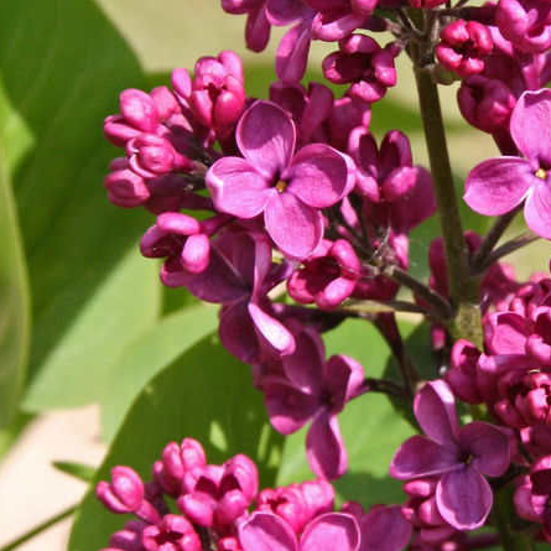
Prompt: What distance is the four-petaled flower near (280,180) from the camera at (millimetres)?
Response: About 289 mm

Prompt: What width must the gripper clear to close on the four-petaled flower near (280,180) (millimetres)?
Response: About 17 mm

